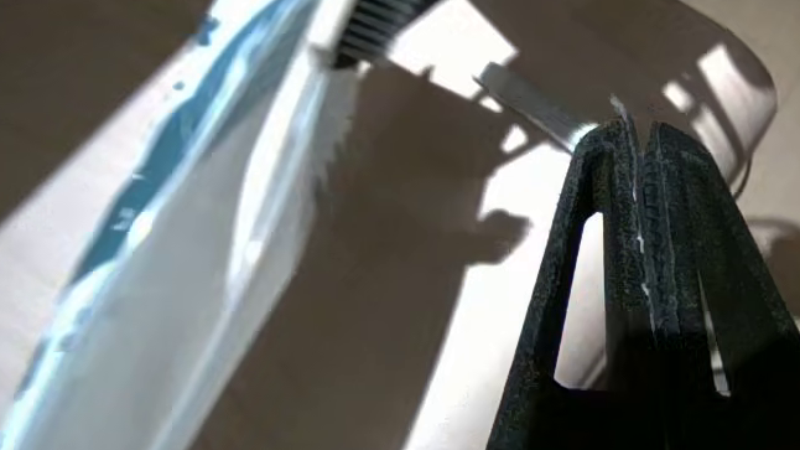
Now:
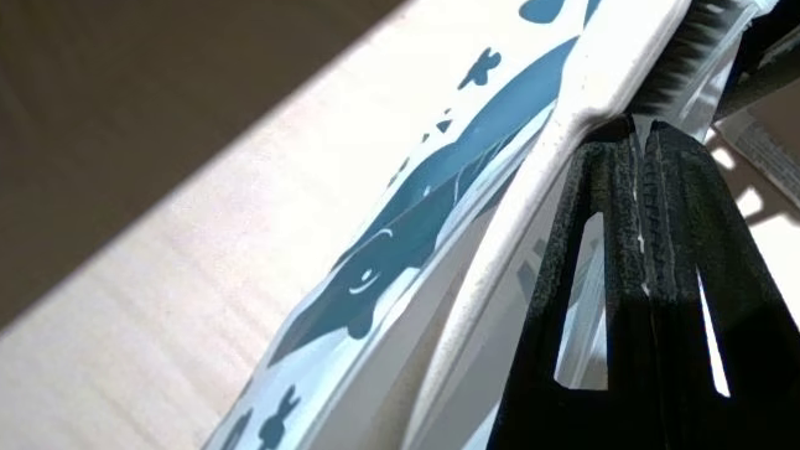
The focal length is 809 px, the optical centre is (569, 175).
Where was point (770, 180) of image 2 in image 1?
[530, 120]
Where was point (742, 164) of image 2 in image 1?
[507, 110]
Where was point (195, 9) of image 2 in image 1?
[19, 51]
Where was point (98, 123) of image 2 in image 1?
out of view
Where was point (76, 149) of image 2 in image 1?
out of view
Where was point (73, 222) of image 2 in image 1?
out of view
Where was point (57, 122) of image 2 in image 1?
out of view
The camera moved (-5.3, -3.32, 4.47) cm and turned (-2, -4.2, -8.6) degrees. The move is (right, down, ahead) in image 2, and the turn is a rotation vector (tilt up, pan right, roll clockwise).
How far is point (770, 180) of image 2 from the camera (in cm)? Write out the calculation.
In image 1: (530, 120)
Lens distortion: small
With the camera's turn undone = (530, 120) rotated by (2, 4.2, 8.6) degrees = (600, 91)
Disparity in x = 600 − 770 = -170 px
Pixels from centre = 600 − 569 = 31 px
Depth = (focal length × move right − pixels from centre × move ahead) ÷ disparity = (809 × (-5.3) − 31 × 4.47) ÷ (-170) = (-4287.7 − 138.57) ÷ (-170) = -4426.27 ÷ (-170) = 26.0 cm
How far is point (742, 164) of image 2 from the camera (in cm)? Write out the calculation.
In image 1: (507, 110)
Lens distortion: small
With the camera's turn undone = (507, 110) rotated by (2, 4.2, 8.6) degrees = (579, 78)
Disparity in x = 579 − 742 = -163 px
Pixels from centre = 579 − 569 = 10 px
Depth = (focal length × move right − pixels from centre × move ahead) ÷ disparity = (809 × (-5.3) − 10 × 4.47) ÷ (-163) = (-4287.7 − 44.7) ÷ (-163) = -4332.4 ÷ (-163) = 26.6 cm
